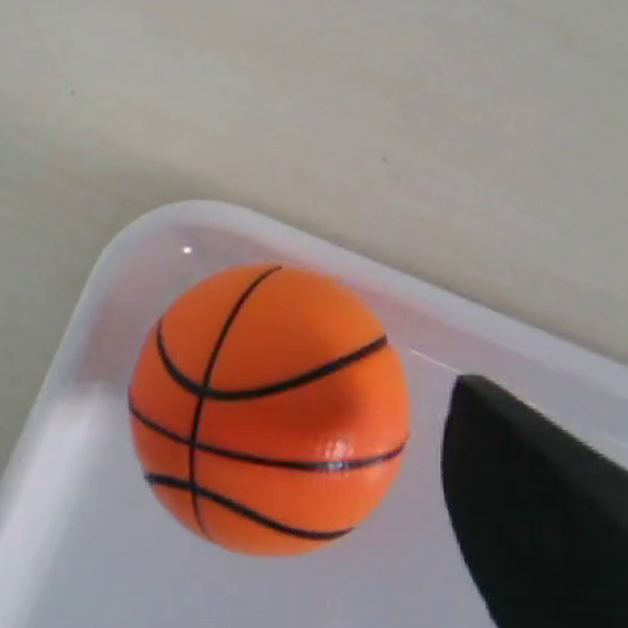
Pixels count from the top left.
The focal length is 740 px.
The tray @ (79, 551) lies roughly 10.3 cm from the fingertips.
The gap from the gripper tips to the ball is around 1.7 cm.
